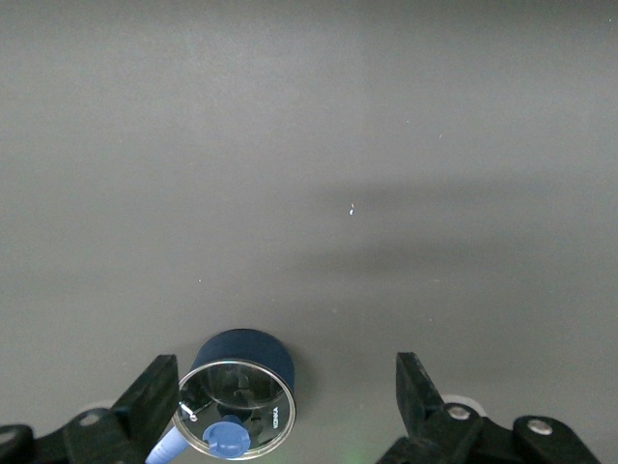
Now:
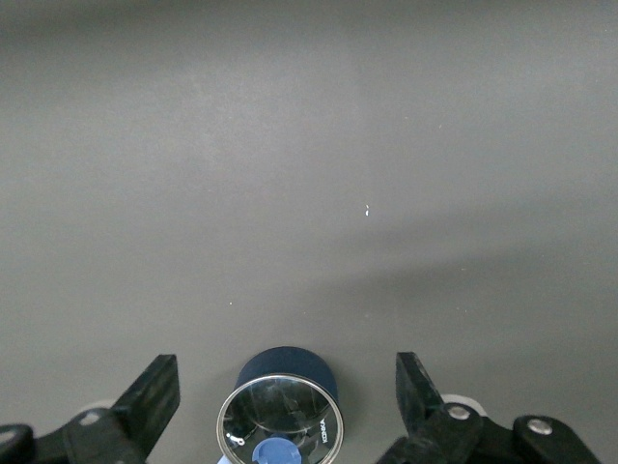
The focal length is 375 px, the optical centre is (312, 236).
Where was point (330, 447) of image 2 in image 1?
[280, 431]
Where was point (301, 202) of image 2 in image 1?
[286, 190]
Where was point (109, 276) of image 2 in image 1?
[74, 236]
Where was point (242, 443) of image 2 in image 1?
[195, 419]
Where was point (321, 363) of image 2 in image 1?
[282, 350]
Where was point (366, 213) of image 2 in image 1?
[350, 211]
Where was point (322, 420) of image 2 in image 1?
[275, 408]
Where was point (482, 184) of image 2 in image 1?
[470, 201]
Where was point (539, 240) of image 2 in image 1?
[512, 263]
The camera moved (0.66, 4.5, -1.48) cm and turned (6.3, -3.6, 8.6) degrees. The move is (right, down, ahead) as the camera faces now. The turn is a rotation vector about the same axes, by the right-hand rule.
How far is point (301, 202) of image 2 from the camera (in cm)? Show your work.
In image 1: (286, 190)
Lens distortion: small
Corrected for the turn = (286, 190) rotated by (-6.3, 3.6, -8.6) degrees = (306, 234)
Parallax in y = 234 - 202 = 32 px
Pixels from centre = 234 - 236 = -2 px
Depth = (focal length · move down - pixels from centre · move ahead) / parallax = (375 · 4.5 - (-2) · (-1.48)) / 32 = (1687.5 - 2.96) / 32 = 1684.54 / 32 = 52.6 cm
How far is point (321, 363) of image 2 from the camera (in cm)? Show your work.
In image 1: (282, 350)
Lens distortion: small
Corrected for the turn = (282, 350) rotated by (-6.3, 3.6, -8.6) degrees = (326, 398)
Parallax in y = 398 - 363 = 35 px
Pixels from centre = 398 - 236 = 162 px
Depth = (focal length · move down - pixels from centre · move ahead) / parallax = (375 · 4.5 - 162 · (-1.48)) / 35 = (1687.5 - (-239.76)) / 35 = 1927.26 / 35 = 55.1 cm
